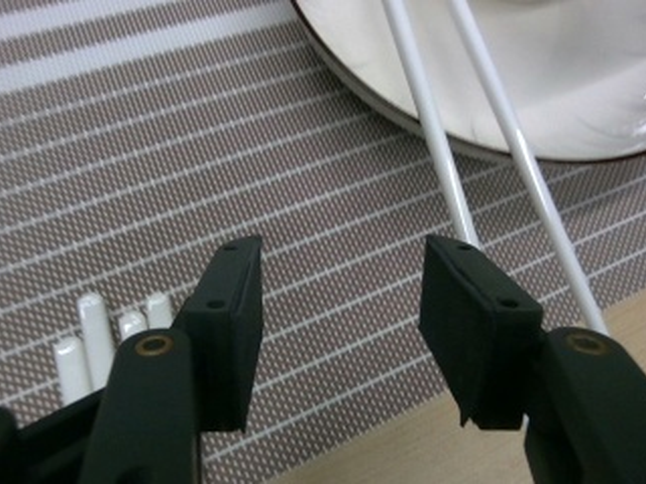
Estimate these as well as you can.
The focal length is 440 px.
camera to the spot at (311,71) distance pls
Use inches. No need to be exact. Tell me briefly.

7 inches or so.

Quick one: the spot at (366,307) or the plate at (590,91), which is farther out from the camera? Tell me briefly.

The plate at (590,91) is further away.

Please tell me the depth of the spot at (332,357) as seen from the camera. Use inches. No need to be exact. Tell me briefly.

The camera is 6 inches from the spot at (332,357).

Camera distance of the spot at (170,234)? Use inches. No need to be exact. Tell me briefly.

About 6 inches.

